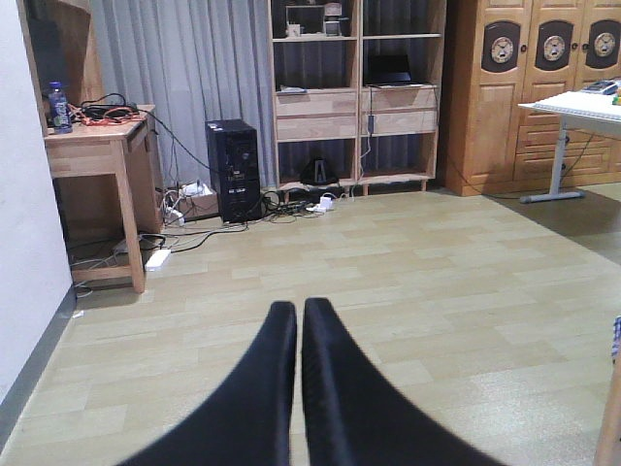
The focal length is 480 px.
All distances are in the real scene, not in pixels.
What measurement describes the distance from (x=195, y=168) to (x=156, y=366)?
2130 mm

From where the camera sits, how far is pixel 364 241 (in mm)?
2694

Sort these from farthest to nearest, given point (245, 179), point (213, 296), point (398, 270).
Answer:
point (245, 179) > point (398, 270) > point (213, 296)

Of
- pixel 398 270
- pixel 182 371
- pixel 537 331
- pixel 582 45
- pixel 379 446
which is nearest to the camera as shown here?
pixel 379 446

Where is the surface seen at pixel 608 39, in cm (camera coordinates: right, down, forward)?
(209.5, -117.7, 326.9)

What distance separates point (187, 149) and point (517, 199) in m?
2.373

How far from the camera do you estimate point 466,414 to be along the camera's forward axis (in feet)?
4.661

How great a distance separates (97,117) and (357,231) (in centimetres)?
152.4

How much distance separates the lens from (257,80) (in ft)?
11.520

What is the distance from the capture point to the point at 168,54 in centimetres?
334.3

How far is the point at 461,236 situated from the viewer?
2.732 meters

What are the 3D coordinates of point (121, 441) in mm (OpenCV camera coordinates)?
(-498, 640, 1356)

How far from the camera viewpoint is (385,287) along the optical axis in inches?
85.52

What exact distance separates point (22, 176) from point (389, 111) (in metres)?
2.362

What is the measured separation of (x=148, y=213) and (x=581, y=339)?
225.6 centimetres

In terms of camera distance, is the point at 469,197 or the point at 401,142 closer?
the point at 469,197

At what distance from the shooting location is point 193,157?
11.720 feet

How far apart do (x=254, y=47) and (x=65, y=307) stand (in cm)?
225.5

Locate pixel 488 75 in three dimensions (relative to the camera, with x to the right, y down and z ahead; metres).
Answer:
(1.243, -0.906, 3.179)

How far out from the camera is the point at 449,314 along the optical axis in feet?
6.374

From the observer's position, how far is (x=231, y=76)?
346.8 centimetres

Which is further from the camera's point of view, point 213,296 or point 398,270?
point 398,270
